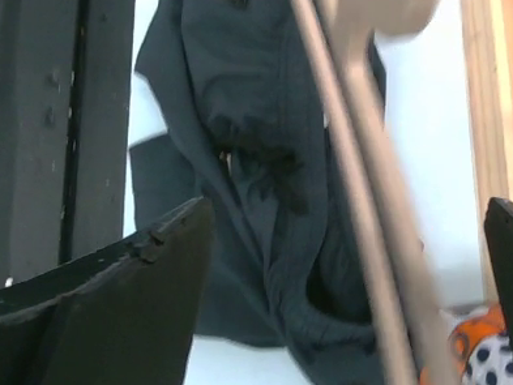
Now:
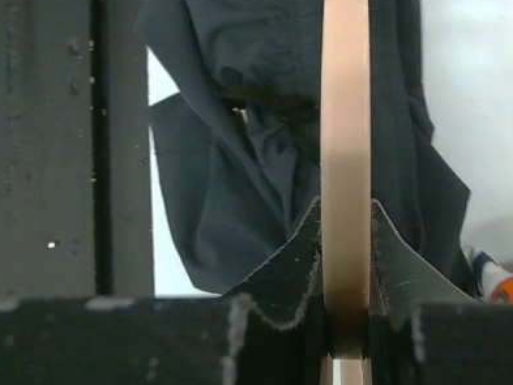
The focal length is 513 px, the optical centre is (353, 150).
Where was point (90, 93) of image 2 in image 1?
[67, 126]
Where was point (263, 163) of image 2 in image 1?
[246, 209]
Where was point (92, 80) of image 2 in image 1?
[69, 113]
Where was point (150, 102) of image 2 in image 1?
[129, 141]
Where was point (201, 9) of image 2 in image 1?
[200, 59]
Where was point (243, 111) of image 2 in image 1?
[228, 158]
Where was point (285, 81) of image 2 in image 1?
[270, 133]
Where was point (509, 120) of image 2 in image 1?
[450, 183]
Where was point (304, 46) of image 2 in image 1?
[291, 103]
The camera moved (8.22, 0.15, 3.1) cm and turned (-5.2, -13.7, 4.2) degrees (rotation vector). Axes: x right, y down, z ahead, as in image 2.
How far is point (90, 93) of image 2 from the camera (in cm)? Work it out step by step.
Match in image 1: (67, 126)
Lens distortion: small
With the camera's turn undone = (67, 126) rotated by (5.2, 13.7, -4.2) degrees = (208, 98)
Parallax in x = 208 - 90 = 118 px
Pixels from centre = 208 - 353 = -145 px
Depth = (focal length · move right - pixels from centre · move ahead) / parallax = (513 · 8.22 - (-145) · 3.1) / 118 = (4216.86 - (-449.5)) / 118 = 4666.36 / 118 = 39.5 cm
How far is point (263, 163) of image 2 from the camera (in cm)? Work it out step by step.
Match in image 1: (246, 209)
Lens distortion: small
With the camera's turn undone = (246, 209) rotated by (5.2, 13.7, -4.2) degrees = (373, 164)
Parallax in x = 373 - 263 = 110 px
Pixels from centre = 373 - 353 = 20 px
Depth = (focal length · move right - pixels from centre · move ahead) / parallax = (513 · 8.22 - 20 · 3.1) / 110 = (4216.86 - 62) / 110 = 4154.86 / 110 = 37.8 cm
